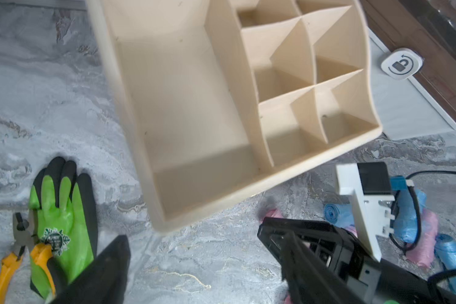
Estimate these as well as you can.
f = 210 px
<question>I need to point straight at the divider seen at (223, 28). How much left/right, how much up/down?
1. right: 1 inch / up: 3 inches 2. right: 1 inch / down: 3 inches</question>
<answer>1</answer>
<question>side-to-side offset of the green work glove seen at (62, 203) from fingertips
1. left: 9 inches 2. right: 9 inches</question>
<answer>1</answer>
<question>The beige organizer seen at (233, 45) relative to the end effector axis, up/down, as seen from the wrist camera?
1. down: 3 inches 2. up: 3 inches</question>
<answer>2</answer>
<question>right shift needed to reach the beige organizer seen at (233, 45)?
1. Yes 2. No</question>
<answer>1</answer>
<question>How far away along the pointing direction is the beige organizer seen at (233, 45) from the gripper fingertips?
1. 7 inches 2. 4 inches</question>
<answer>2</answer>
<question>How far ahead of the fingertips, in the direction they point, is the divider seen at (223, 28)? Give it in inches. A rough figure will do.</question>
<answer>5 inches</answer>
<question>how far forward along the tool axis is the green work glove seen at (62, 203) relative to the finger tips
1. 15 inches 2. 7 inches</question>
<answer>2</answer>
